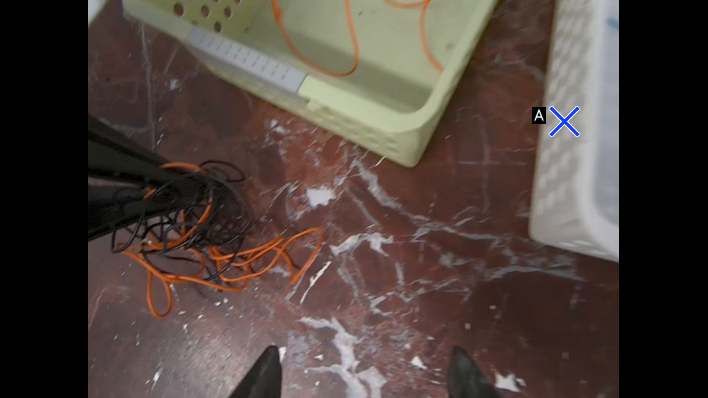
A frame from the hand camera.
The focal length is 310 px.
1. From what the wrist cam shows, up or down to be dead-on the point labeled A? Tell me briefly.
Head up to aim at the point labeled A.
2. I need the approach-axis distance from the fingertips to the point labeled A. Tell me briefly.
9.4 centimeters in the pointing direction.
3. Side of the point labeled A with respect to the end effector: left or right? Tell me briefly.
Looks like right.
